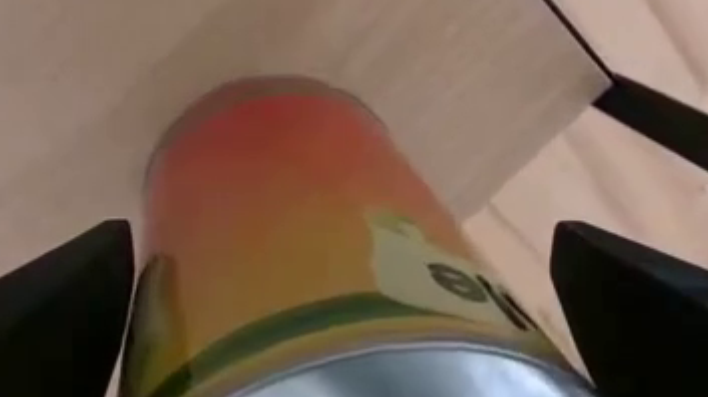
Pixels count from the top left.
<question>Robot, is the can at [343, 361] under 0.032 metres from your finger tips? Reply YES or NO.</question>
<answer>NO</answer>
